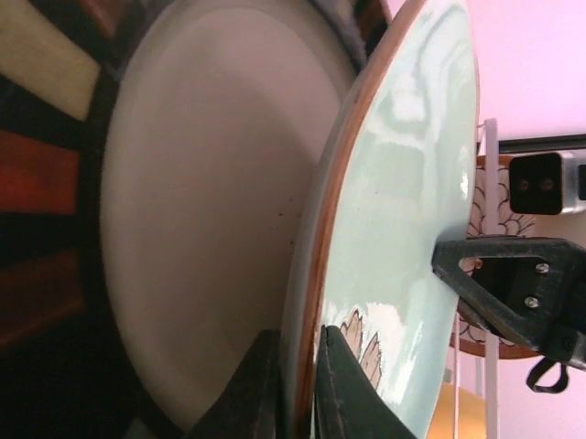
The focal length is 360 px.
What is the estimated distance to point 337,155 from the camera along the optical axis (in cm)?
7.8

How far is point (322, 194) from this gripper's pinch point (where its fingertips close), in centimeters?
4.5

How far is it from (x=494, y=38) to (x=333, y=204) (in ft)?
2.017

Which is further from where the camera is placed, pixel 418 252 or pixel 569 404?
pixel 569 404

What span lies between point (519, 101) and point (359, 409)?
0.847m

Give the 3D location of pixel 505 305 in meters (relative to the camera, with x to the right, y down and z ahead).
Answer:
(0.133, 0.052, 0.218)

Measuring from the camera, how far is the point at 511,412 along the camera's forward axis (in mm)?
826

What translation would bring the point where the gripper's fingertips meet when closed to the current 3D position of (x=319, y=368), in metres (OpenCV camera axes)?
(0.005, -0.005, -0.023)

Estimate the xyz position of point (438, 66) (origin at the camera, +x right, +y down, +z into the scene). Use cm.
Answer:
(6.2, -6.5, 15.0)

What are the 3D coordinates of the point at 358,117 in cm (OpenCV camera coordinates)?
(1.6, -2.3, 8.1)

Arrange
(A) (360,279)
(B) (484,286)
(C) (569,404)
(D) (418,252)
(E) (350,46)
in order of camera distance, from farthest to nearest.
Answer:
(C) (569,404) > (B) (484,286) > (D) (418,252) > (E) (350,46) > (A) (360,279)

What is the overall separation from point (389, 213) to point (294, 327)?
0.105 meters

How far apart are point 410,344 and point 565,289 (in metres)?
0.102

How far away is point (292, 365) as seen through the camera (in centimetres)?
7.0

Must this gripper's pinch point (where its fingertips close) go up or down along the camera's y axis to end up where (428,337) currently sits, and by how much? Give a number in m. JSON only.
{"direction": "down", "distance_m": 0.037}

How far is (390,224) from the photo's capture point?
16.7 cm

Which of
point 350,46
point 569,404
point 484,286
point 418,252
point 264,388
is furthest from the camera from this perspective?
point 569,404

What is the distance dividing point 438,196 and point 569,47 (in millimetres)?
549

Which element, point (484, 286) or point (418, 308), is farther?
point (484, 286)

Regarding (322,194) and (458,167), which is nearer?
(322,194)

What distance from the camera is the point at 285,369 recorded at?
0.235 ft

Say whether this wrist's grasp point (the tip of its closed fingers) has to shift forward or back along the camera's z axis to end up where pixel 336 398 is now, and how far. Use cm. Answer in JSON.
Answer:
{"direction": "back", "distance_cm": 3.6}

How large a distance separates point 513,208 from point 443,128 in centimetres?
12.5

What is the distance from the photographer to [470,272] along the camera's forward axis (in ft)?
0.810

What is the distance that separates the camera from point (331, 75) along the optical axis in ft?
0.545

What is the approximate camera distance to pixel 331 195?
0.251ft

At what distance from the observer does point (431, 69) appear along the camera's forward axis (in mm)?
148
